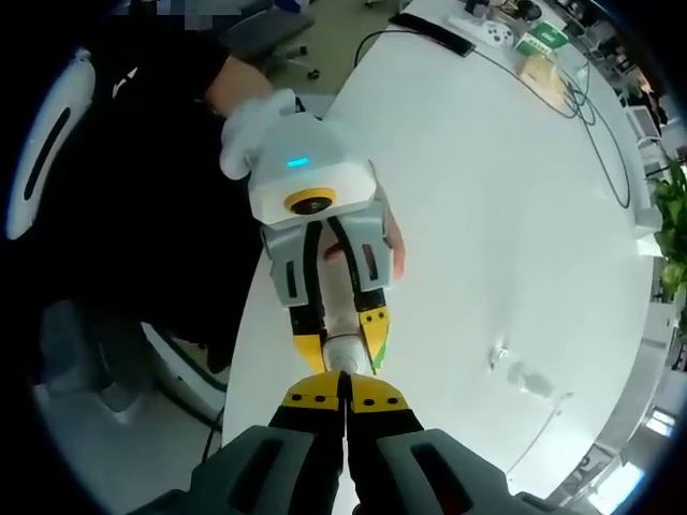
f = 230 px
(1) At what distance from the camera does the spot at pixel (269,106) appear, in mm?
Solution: about 93 millimetres
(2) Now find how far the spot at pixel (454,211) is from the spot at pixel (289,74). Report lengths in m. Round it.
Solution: about 1.53 metres
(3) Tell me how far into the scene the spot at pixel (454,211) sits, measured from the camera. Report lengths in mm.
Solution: about 240 millimetres
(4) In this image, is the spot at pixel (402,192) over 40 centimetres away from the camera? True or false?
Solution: false
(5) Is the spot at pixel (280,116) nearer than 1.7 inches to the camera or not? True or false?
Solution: false
